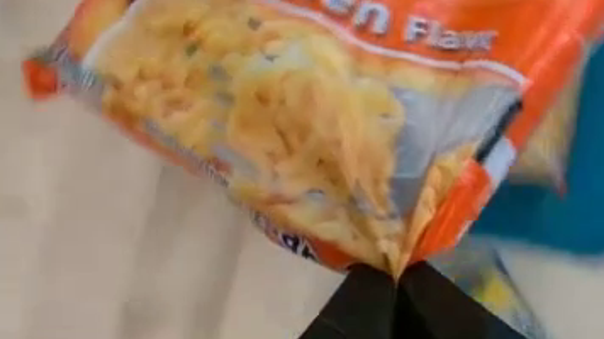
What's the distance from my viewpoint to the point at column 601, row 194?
It's 23.7 centimeters away.
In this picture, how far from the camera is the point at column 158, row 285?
28.3 centimeters from the camera.
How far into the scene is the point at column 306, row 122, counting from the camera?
About 11.2 centimeters from the camera.
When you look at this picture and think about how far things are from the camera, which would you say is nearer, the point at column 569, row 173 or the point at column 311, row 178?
It looks like the point at column 311, row 178 is nearer.
